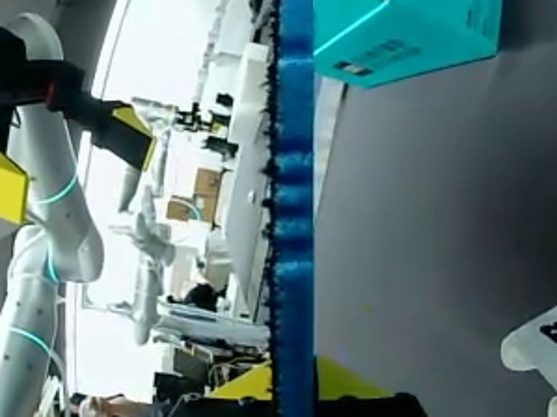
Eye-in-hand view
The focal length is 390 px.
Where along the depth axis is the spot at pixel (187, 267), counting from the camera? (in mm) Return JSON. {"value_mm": 4601}
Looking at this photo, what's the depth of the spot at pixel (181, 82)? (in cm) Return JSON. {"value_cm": 443.2}
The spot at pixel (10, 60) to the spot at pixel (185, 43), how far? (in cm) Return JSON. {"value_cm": 467.8}
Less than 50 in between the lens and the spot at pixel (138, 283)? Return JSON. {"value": false}
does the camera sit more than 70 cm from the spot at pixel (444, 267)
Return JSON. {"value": false}
